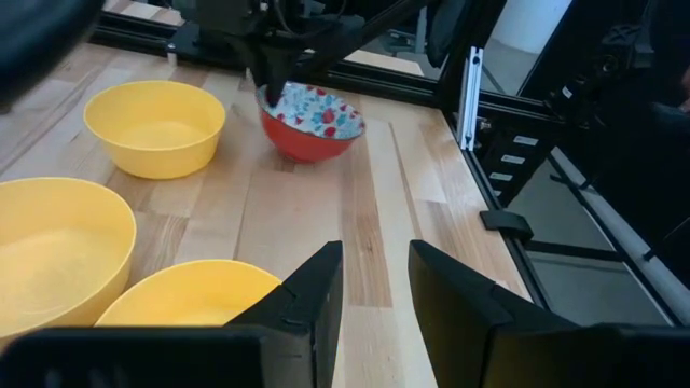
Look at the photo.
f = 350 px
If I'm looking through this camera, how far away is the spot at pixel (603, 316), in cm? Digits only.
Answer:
152.3
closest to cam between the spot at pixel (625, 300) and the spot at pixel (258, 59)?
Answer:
spot at pixel (258, 59)
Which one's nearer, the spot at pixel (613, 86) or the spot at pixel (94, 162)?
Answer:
spot at pixel (94, 162)
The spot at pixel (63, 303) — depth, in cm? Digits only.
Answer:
22.7
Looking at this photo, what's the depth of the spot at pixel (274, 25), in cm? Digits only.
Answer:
31.4
